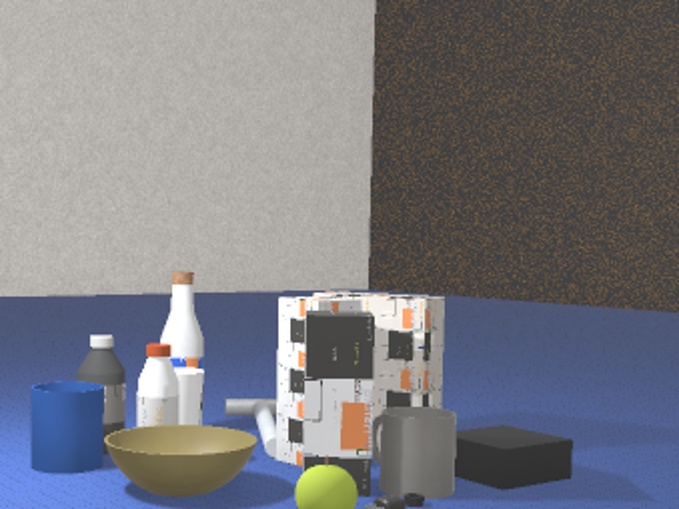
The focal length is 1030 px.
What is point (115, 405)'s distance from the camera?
1300 millimetres

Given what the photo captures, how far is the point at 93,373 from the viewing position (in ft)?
4.232

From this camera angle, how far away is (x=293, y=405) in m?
1.270

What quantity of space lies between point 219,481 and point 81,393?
0.215m

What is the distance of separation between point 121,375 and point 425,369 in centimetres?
39.3

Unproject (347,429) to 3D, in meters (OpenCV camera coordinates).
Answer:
(0.009, 0.192, 1.122)

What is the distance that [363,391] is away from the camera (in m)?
1.121

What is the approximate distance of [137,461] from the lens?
41.67 inches

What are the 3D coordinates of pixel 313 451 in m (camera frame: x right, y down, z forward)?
(-0.028, 0.216, 1.121)

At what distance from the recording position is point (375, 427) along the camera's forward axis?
47.63 inches

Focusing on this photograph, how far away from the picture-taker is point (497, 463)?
3.873 ft

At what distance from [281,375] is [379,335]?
153 mm

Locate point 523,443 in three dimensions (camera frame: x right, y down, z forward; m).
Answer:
(0.214, 0.221, 1.208)

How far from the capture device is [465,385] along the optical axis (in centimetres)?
202.0

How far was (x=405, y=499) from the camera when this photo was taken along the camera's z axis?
3.580ft
